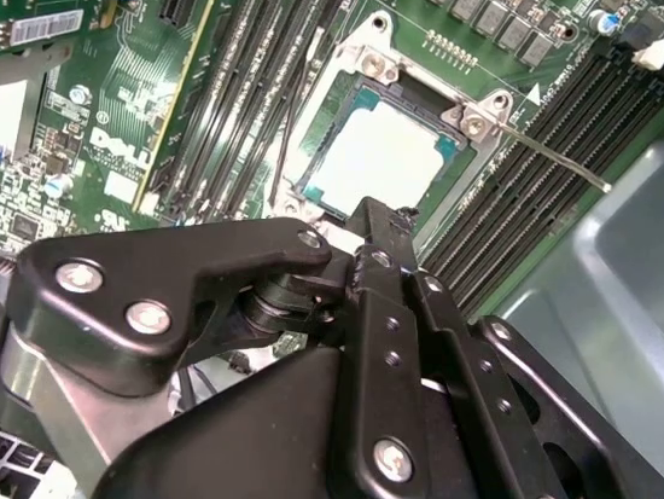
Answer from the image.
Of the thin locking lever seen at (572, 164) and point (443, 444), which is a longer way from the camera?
the thin locking lever seen at (572, 164)
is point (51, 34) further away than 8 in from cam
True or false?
false
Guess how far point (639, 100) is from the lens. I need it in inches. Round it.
~7 in
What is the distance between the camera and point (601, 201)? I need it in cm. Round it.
~20 cm
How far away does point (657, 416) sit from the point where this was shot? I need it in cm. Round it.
~14 cm
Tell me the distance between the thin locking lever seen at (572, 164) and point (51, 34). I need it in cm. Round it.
~19 cm
